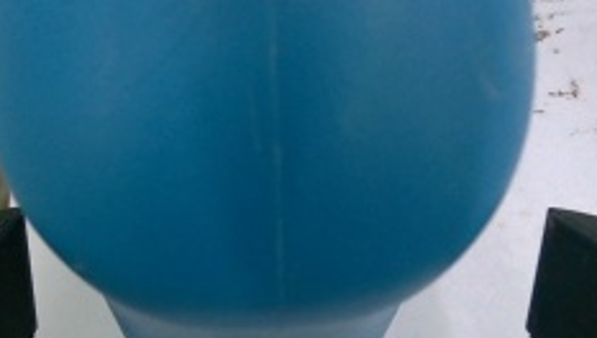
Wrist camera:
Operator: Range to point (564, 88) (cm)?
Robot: I'd estimate 26.7 centimetres.
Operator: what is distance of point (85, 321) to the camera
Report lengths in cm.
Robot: Depth: 19.2 centimetres.
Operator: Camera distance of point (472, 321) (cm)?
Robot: Around 20.6 centimetres.
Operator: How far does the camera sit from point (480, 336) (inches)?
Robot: Estimated at 8.0 inches.
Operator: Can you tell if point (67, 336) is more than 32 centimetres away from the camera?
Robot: nope
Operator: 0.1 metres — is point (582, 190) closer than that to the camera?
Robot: nope
